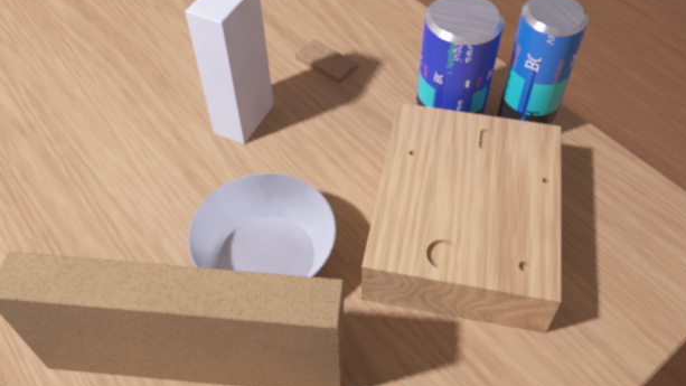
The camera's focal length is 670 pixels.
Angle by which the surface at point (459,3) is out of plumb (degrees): 90 degrees
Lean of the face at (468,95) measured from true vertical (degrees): 0 degrees
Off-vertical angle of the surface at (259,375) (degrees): 0 degrees
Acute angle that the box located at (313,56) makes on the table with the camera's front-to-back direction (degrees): 50 degrees
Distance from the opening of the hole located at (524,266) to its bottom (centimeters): 0.6 centimetres
